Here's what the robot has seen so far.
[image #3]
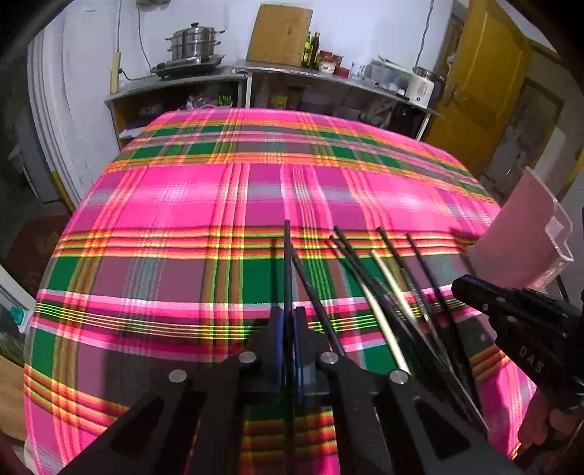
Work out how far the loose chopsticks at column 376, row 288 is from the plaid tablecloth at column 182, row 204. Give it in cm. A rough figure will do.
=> Somewhere around 19 cm.
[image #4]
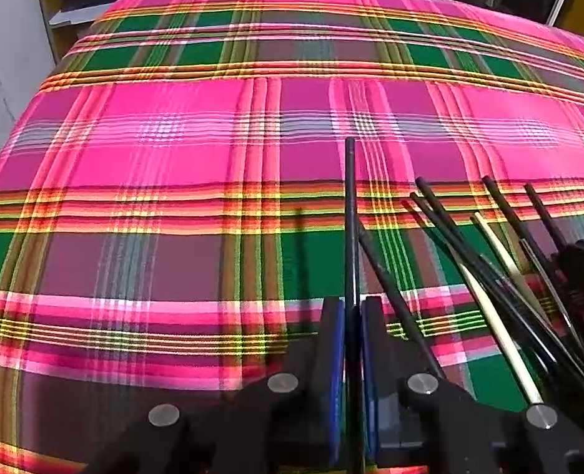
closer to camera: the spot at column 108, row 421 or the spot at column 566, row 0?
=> The spot at column 108, row 421 is closest.
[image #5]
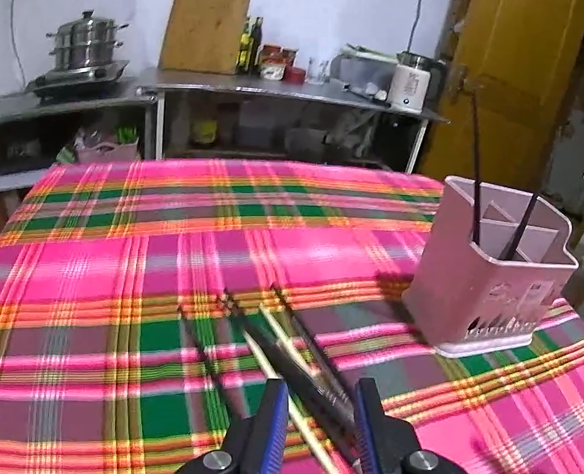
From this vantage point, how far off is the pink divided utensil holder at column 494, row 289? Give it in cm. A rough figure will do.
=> Looks like 28 cm.
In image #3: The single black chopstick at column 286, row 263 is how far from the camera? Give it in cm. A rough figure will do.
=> The single black chopstick at column 286, row 263 sits about 17 cm away.
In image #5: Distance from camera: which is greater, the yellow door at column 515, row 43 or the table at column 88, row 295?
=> The yellow door, it's more distant.
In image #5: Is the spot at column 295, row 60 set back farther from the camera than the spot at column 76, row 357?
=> yes
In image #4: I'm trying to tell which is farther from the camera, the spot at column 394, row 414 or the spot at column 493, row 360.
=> That would be the spot at column 493, row 360.
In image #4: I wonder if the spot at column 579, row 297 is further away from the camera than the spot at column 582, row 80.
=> no
